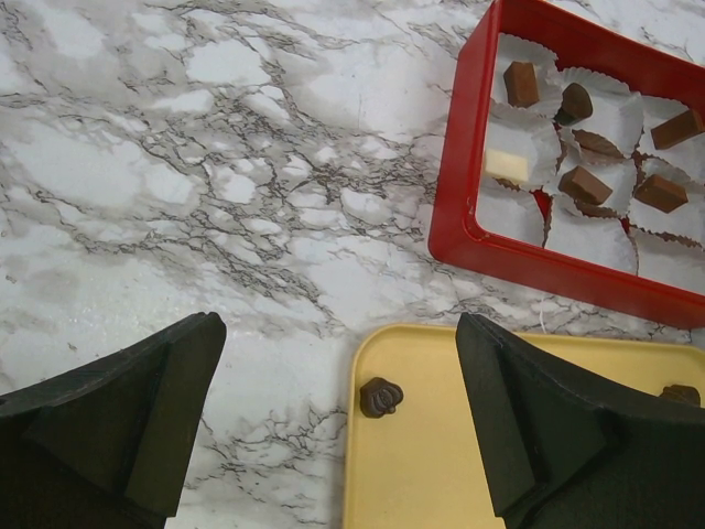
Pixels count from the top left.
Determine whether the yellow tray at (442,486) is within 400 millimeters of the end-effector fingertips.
yes
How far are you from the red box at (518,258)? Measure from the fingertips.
Around 175 millimeters to the red box at (518,258).
